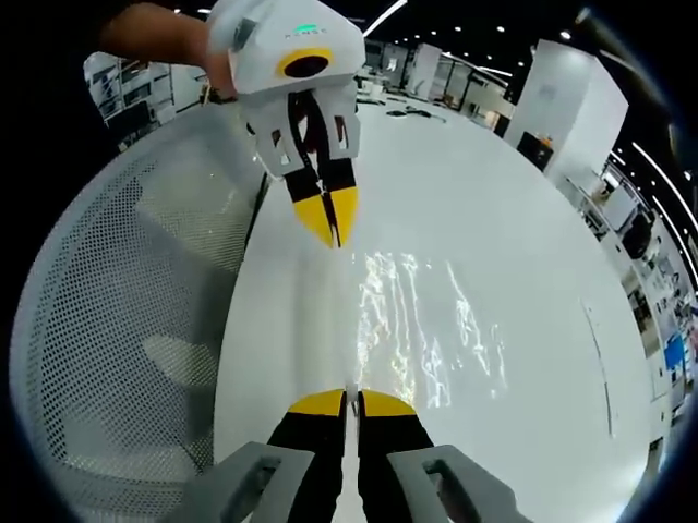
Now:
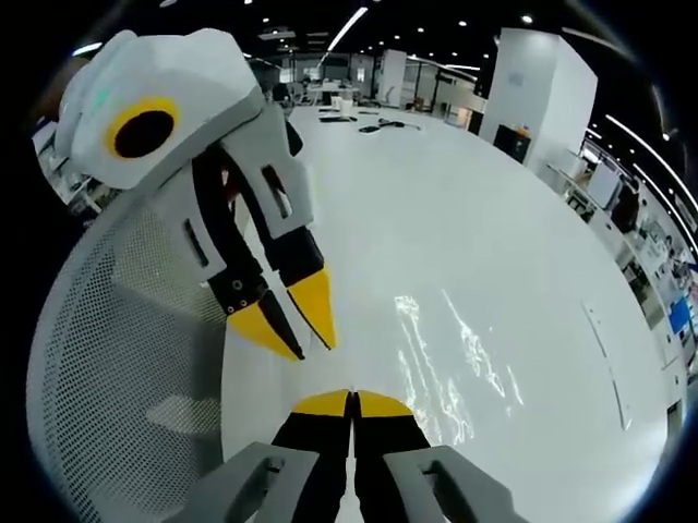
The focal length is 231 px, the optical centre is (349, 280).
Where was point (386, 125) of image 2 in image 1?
[413, 113]
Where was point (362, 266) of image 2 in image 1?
[371, 226]
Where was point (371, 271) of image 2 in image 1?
[378, 232]
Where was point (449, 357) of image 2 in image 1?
[442, 320]
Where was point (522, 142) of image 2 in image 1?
[545, 152]
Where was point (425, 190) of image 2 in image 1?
[441, 174]
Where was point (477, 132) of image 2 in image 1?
[502, 135]
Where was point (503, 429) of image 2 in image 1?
[486, 403]
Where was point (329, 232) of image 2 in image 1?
hidden
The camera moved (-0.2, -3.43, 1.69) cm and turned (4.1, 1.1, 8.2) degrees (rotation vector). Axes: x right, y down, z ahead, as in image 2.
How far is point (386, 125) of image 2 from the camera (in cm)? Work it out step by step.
Match in image 1: (413, 113)
Lens distortion: too large to triangulate
Depth ~ 82.8 cm
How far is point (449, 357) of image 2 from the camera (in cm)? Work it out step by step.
Match in image 1: (442, 320)
Lens distortion: too large to triangulate
Depth ~ 21.0 cm
